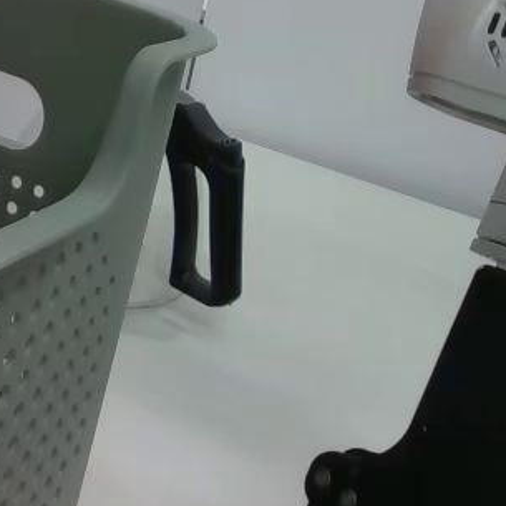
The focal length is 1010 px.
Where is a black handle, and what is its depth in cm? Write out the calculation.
Pixel: (199, 145)
Edges: (204, 107), (204, 304)
Span in the image = 304 - 107 = 197 px
Real span ≈ 10.8 cm
Depth = focal length · real span / span in the image = 1010 · 10.8 / 197 = 55.4 cm
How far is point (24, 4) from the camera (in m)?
0.35
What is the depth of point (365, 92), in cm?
91.4
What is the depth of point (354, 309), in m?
0.64
